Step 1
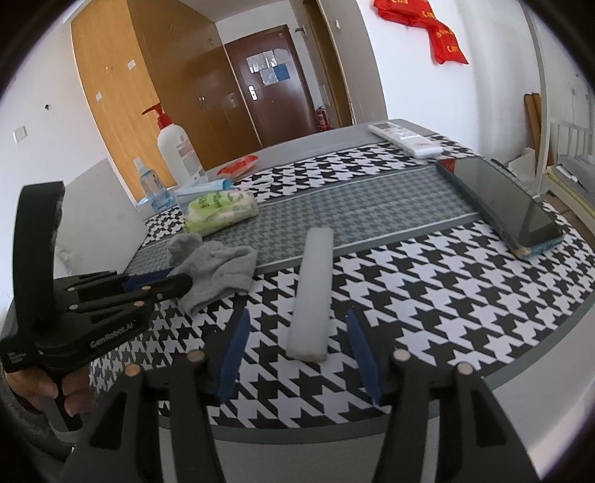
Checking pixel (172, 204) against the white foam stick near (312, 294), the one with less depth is the white foam stick near (312, 294).
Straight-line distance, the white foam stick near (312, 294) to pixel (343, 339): 3.5 cm.
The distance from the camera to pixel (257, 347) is 13.2 cm.
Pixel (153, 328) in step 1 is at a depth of 16.8 cm.
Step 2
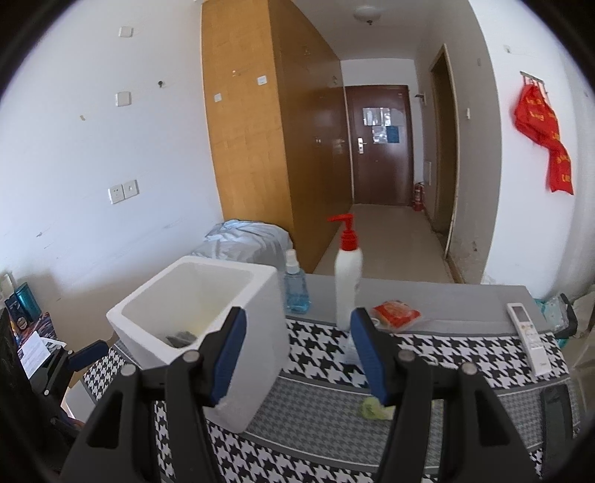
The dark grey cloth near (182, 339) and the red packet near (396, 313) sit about 35.7 cm from each other.
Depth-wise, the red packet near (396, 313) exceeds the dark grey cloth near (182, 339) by 6.1 cm.
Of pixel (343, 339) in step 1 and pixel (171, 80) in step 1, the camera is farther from pixel (171, 80) in step 1.
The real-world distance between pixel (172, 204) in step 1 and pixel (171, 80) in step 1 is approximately 146.5 cm.
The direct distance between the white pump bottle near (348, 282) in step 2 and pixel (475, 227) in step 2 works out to 142.6 cm.
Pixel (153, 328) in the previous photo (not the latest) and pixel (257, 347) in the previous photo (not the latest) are 11.2 cm apart.
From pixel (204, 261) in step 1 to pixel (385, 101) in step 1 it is 128.8 cm.
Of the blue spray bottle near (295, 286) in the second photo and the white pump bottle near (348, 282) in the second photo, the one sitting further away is the blue spray bottle.
